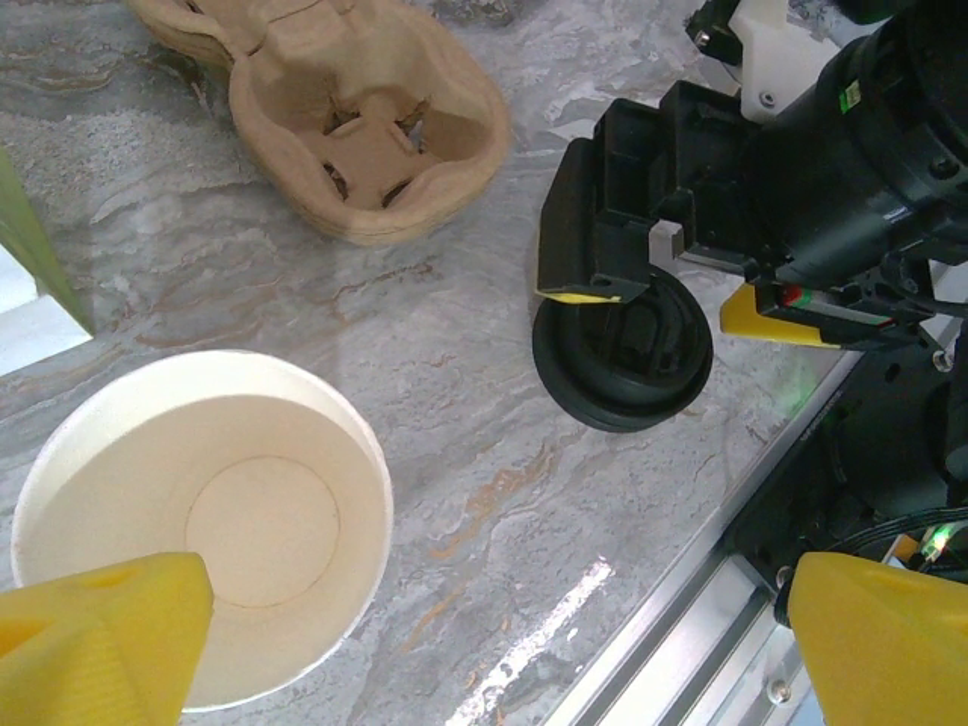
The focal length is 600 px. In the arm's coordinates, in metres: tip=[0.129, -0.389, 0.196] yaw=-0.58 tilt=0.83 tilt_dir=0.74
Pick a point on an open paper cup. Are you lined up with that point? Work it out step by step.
Open paper cup: pixel (198, 522)
Going straight down, the gripper lands at: (391, 582)
Offset right in the picture ≈ -0.081 m
Offset up in the picture ≈ 0.023 m
Picture right, in the arm's axes = (cos(yaw), sin(yaw)) = (cos(-0.58), sin(-0.58)) = (0.836, -0.548)
Picture up, in the arm's axes = (-sin(yaw), cos(yaw)) = (0.548, 0.836)
Move = offset right · picture right + offset up · picture up = -0.081 · (0.836, -0.548) + 0.023 · (0.548, 0.836) = (-0.055, 0.064) m
Goal = tip + move = (0.129, -0.389) + (-0.055, 0.064) = (0.074, -0.325) m
Distance to move = √((-0.055)² + 0.064²) = 0.084 m
Lined up (within 0.02 m)? 0.084 ≥ 0.02, so no
